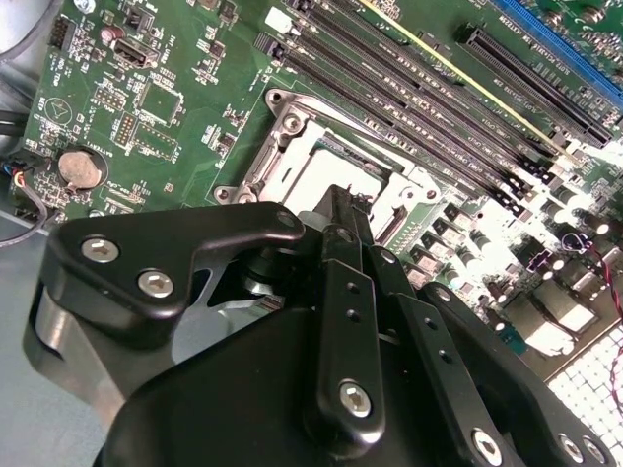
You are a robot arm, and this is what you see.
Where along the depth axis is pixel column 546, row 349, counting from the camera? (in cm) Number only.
22.2
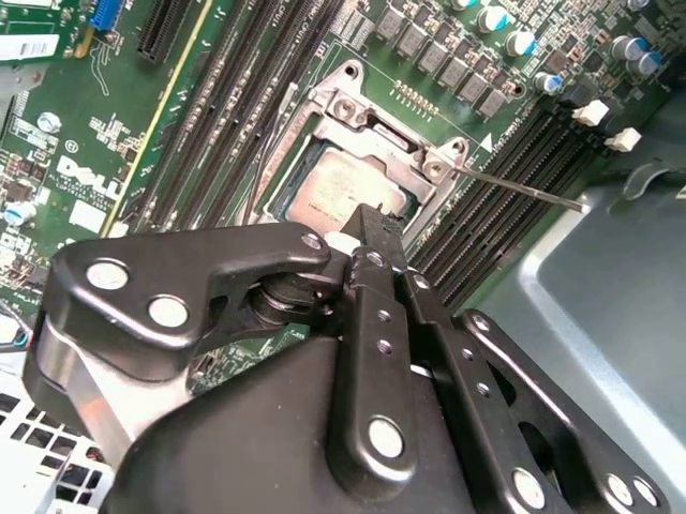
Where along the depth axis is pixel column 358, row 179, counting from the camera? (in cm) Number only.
18.1
